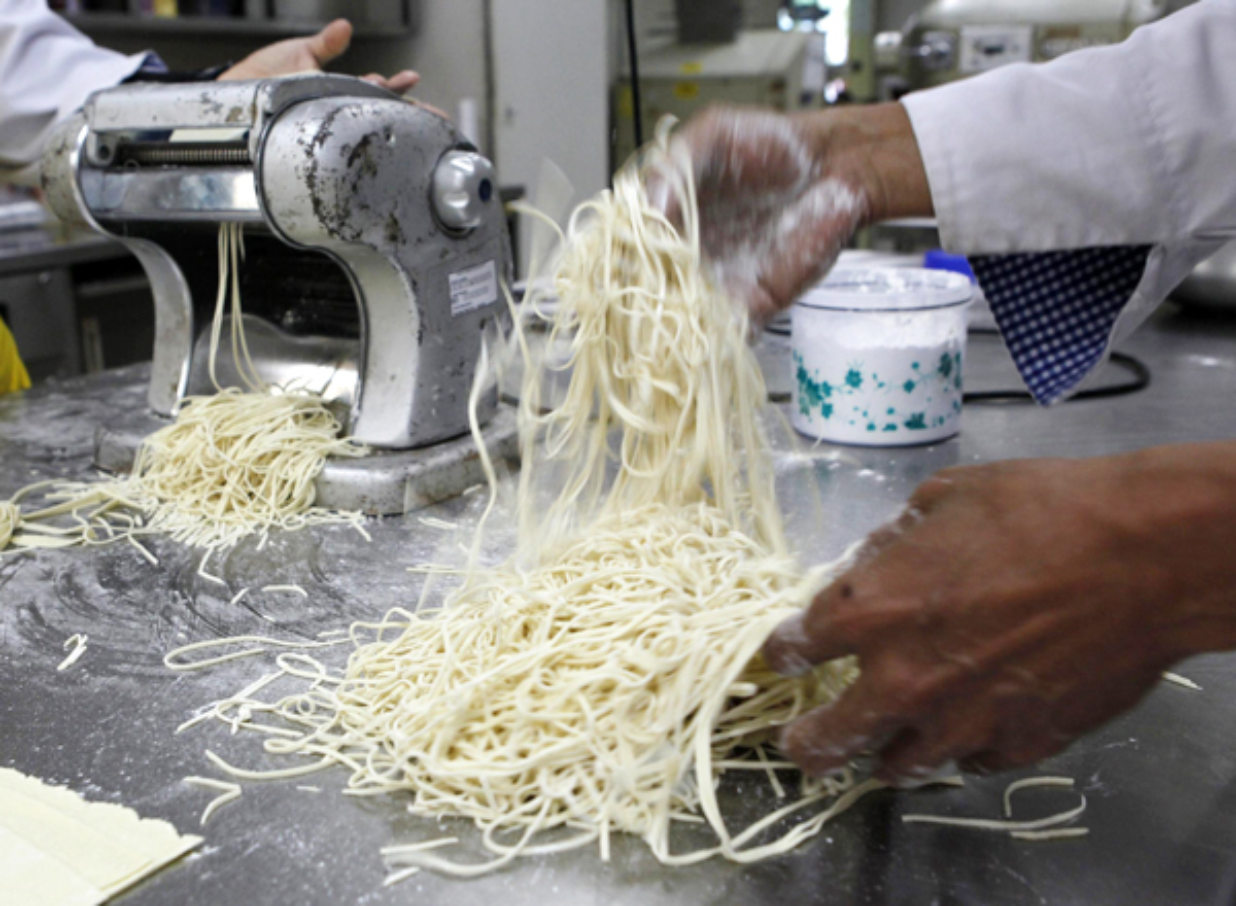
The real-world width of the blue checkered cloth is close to 11.3 centimeters.
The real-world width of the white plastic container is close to 15.0 centimeters.
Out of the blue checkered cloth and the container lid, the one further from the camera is the container lid.
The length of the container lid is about 13.5 centimeters.
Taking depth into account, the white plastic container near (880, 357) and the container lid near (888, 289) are 9.9 centimeters apart.
